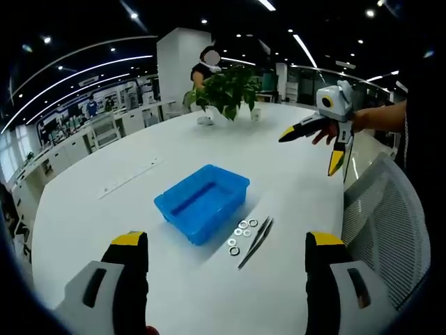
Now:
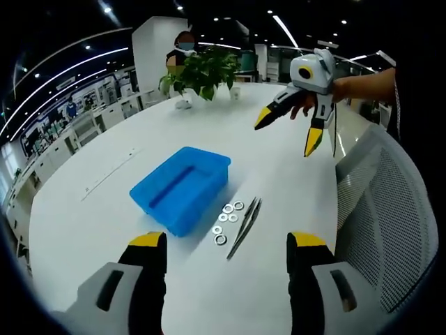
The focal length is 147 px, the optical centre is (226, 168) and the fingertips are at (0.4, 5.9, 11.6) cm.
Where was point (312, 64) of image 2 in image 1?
[333, 94]
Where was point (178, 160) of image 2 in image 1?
[201, 176]
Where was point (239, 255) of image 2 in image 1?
[249, 266]
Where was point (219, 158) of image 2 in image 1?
[239, 179]
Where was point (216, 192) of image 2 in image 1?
[234, 209]
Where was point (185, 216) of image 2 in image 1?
[204, 227]
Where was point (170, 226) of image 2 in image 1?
[190, 235]
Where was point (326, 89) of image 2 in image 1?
[345, 117]
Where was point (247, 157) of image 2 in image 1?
[264, 178]
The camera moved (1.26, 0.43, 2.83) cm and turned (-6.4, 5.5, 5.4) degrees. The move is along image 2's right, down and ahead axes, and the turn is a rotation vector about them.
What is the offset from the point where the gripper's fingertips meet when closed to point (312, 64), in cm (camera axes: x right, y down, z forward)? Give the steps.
Same point in image 1: (333, 94)
Lens distortion: too large to triangulate
Depth by eye ≈ 16.0 cm
Right of the camera ≈ 13.8 cm
Down from the camera ≈ -16.5 cm
Offset = (right, down, depth) - fingertips = (13.8, -16.5, 16.0) - (0.4, 5.9, 11.6) = (13.4, -22.4, 4.4) cm
Would the fingertips close on that exact spot? no
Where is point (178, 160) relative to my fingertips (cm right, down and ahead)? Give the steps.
Same point in image 1: (201, 176)
Lens distortion: small
Corrected for the turn = (201, 176) rotated by (6.4, -5.5, -5.4) degrees = (186, 163)
Parallax in x = 186 - 178 = 8 px, too small to triangulate
Depth by eye ≈ 30.8 cm
Right of the camera ≈ -10.4 cm
Down from the camera ≈ -1.6 cm
Offset = (right, down, depth) - fingertips = (-10.4, -1.6, 30.8) - (0.4, 5.9, 11.6) = (-10.8, -7.5, 19.2) cm
Would the fingertips close on that exact spot? no
